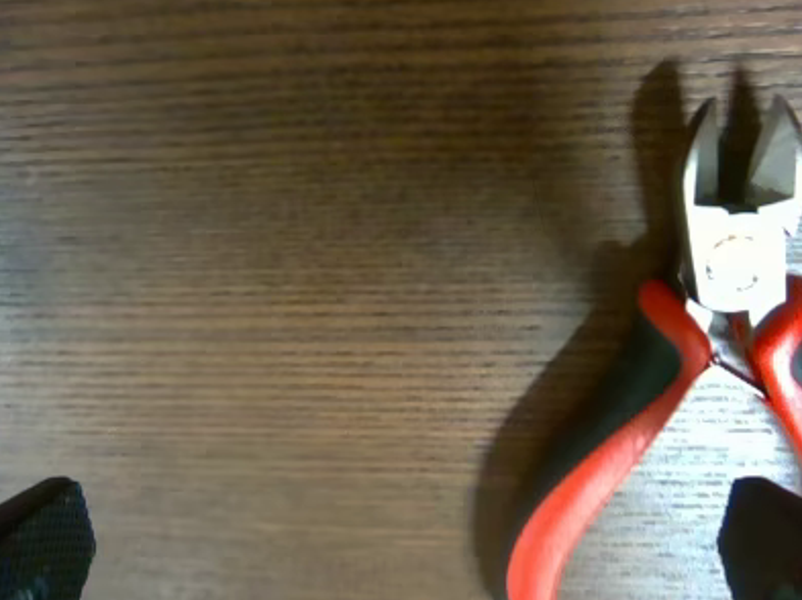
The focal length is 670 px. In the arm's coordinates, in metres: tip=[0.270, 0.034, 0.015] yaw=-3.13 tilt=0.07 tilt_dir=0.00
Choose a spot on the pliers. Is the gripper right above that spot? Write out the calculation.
Pliers: at (735, 288)
Where the gripper would land: (406, 400)
Gap right in the picture ≈ 0.047 m
Gap up in the picture ≈ 0.028 m
Picture right, in the arm's axes = (cos(yaw), sin(yaw)) = (cos(-3.13), sin(-3.13)) = (-1.000, -0.012)
Picture up, in the arm's axes = (-sin(yaw), cos(yaw)) = (0.012, -1.000)
Move = gap right · picture right + gap up · picture up = 0.047 · (-1.000, -0.012) + 0.028 · (0.012, -1.000) = (-0.047, -0.029) m
Goal = tip + move = (0.270, 0.034) + (-0.047, -0.029) = (0.223, 0.005) m
Distance to move = √((-0.047)² + (-0.029)²) = 0.055 m
Lined up (within 0.02 m)? 0.055 ≥ 0.02, so no
